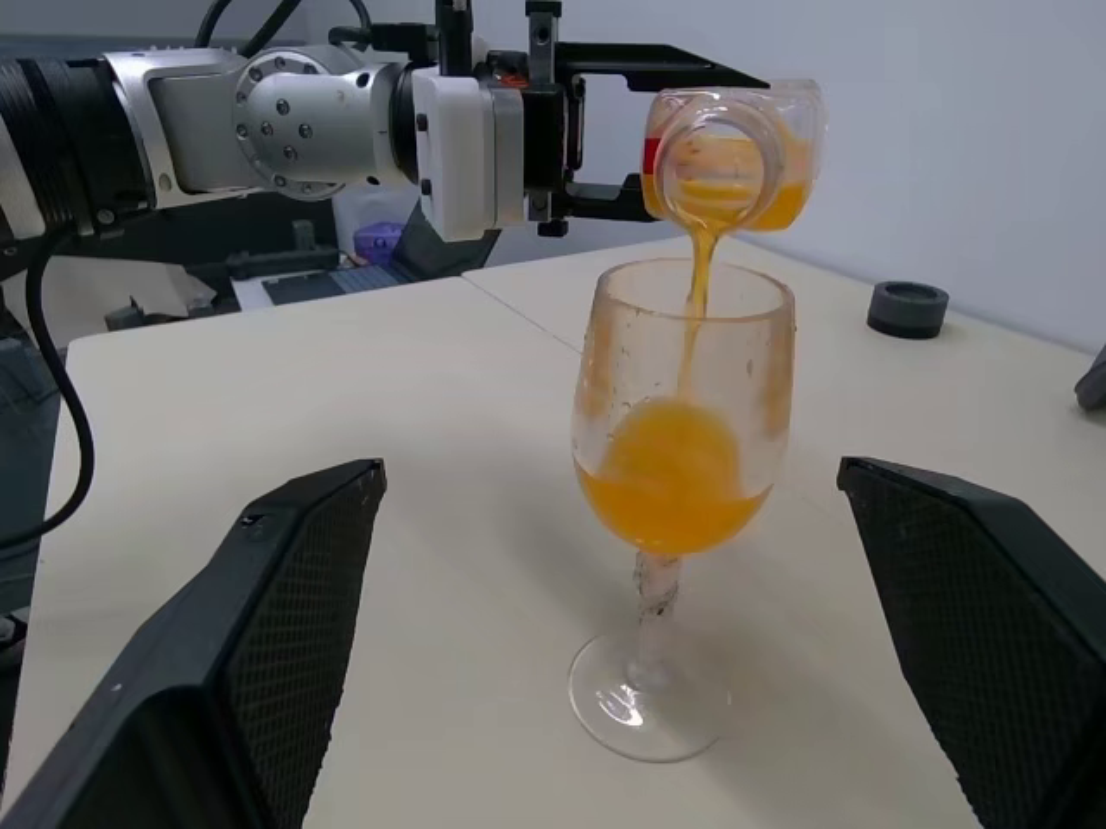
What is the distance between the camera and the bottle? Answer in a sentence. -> It's roughly 7.4in from the lens.
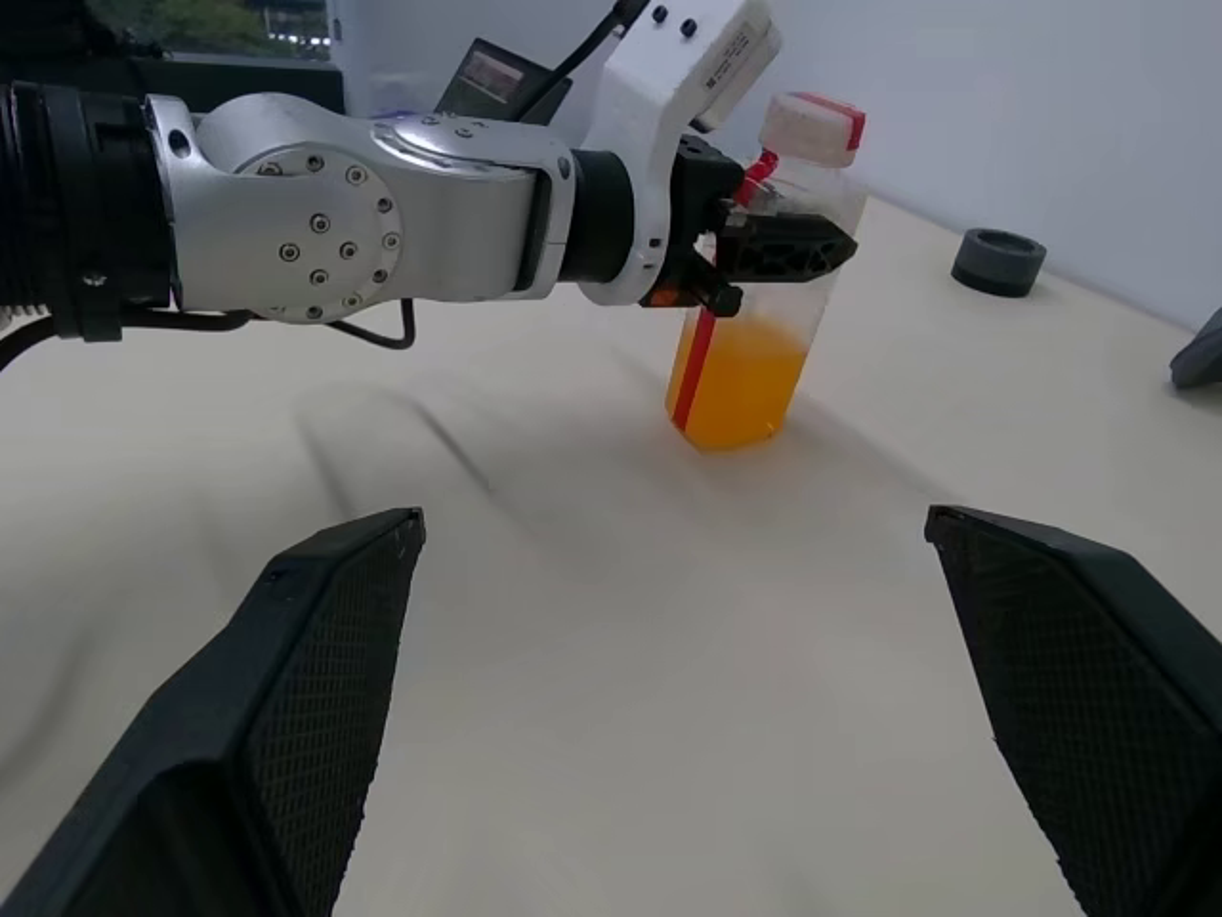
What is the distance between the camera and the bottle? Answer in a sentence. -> It's roughly 13.7in from the lens.
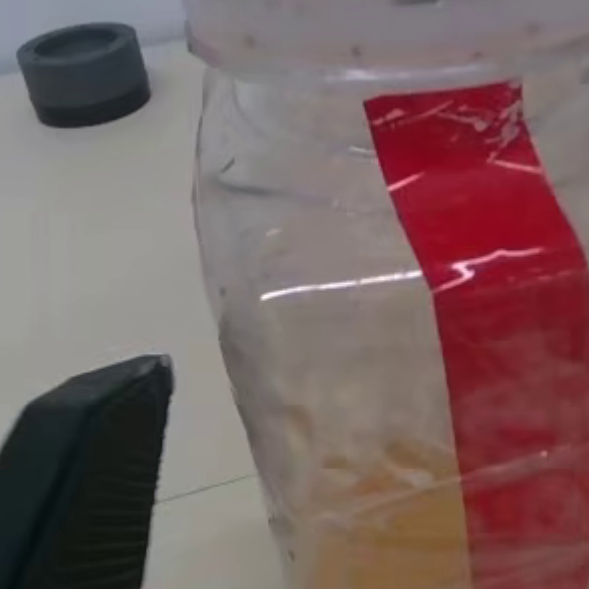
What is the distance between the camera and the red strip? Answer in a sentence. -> It's roughly 2.7in from the lens.
